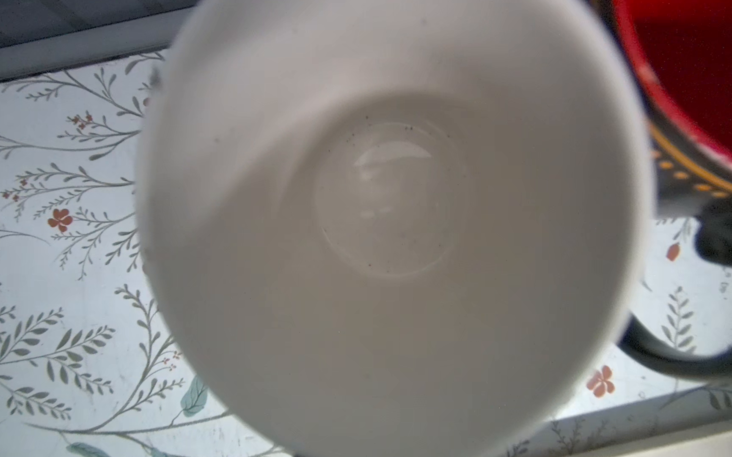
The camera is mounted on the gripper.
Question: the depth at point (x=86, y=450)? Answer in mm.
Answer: 174

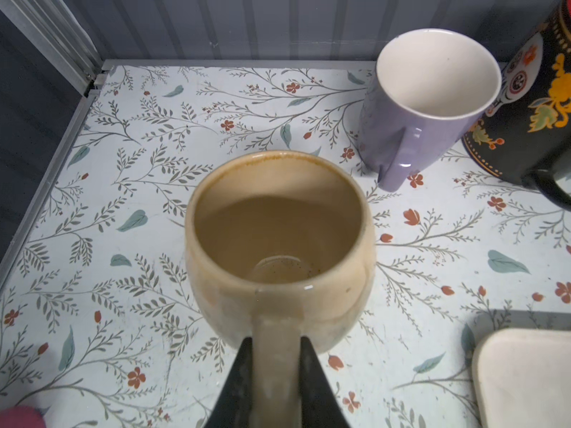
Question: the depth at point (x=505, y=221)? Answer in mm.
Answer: 232

